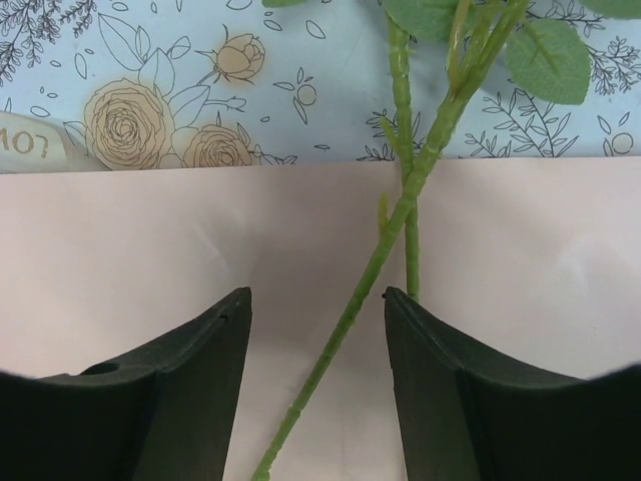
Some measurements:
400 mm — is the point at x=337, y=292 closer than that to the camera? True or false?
true
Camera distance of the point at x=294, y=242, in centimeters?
16.2 cm
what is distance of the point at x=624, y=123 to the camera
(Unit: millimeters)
140 mm
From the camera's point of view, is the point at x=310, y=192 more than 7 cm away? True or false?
true
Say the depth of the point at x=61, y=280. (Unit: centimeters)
17.9 cm
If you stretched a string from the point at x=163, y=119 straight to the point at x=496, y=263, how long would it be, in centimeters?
14.5 cm
